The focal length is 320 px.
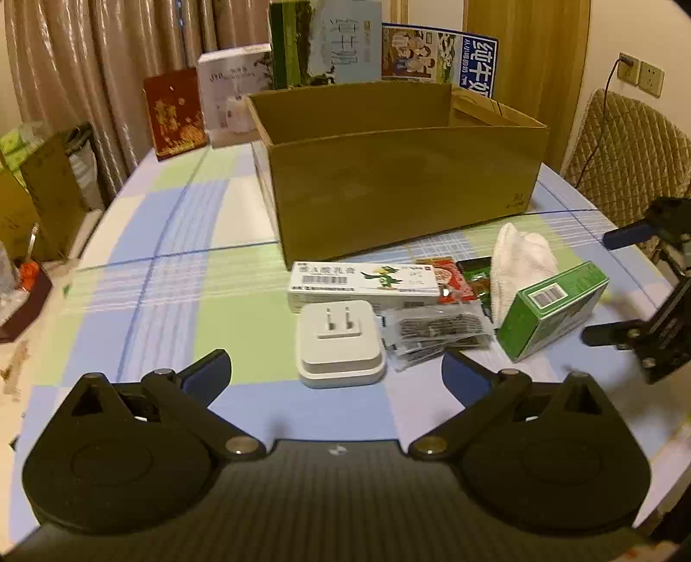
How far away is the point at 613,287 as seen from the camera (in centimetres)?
29.1

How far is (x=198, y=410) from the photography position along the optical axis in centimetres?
7.2

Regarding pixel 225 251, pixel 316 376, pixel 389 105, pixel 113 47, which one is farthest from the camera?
pixel 113 47

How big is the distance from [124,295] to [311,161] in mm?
247

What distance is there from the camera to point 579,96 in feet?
2.39

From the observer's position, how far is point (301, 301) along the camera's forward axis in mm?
276

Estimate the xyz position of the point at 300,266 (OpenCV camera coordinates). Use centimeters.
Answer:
(-3.4, -0.8, 29.0)

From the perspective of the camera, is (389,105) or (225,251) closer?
(225,251)

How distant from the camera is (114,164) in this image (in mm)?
1266

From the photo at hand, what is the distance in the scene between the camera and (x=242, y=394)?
0.736ft

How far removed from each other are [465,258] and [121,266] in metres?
0.41

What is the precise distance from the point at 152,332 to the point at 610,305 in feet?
1.60

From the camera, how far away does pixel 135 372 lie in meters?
0.23

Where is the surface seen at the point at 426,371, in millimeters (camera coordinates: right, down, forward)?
(68, 74, 236)

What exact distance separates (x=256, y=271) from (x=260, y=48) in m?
0.44

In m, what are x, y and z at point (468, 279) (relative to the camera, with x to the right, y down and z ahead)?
(0.127, 0.004, 0.296)

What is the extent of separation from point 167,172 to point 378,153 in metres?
0.43

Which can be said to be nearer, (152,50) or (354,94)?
(354,94)

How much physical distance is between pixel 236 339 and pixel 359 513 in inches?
9.36

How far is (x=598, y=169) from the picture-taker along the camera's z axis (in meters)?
0.70

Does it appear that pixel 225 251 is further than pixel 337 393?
Yes

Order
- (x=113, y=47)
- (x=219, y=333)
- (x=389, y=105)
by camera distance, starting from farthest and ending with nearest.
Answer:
(x=113, y=47) > (x=389, y=105) > (x=219, y=333)

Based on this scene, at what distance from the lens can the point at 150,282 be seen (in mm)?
313
